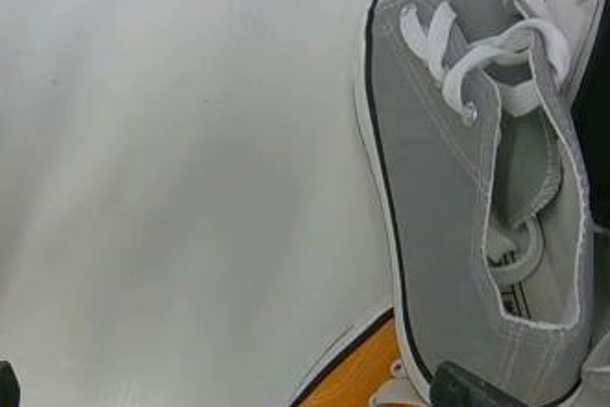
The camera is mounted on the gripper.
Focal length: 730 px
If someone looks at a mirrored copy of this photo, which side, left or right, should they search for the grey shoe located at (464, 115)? left
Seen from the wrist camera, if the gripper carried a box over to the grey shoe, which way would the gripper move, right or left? right
